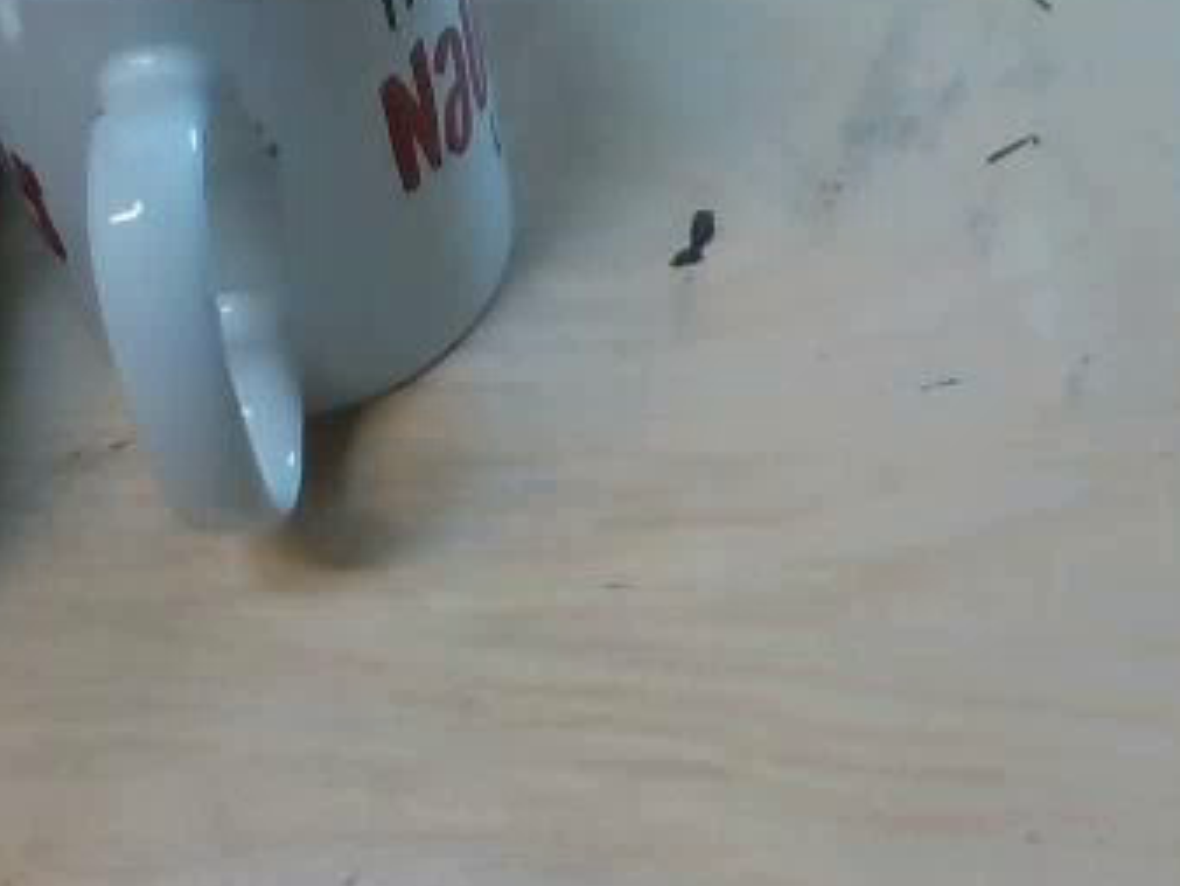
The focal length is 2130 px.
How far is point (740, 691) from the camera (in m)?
0.315
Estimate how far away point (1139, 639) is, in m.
0.307
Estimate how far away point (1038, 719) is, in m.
0.303
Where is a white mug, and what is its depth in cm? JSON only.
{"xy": [232, 78], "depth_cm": 29.4}
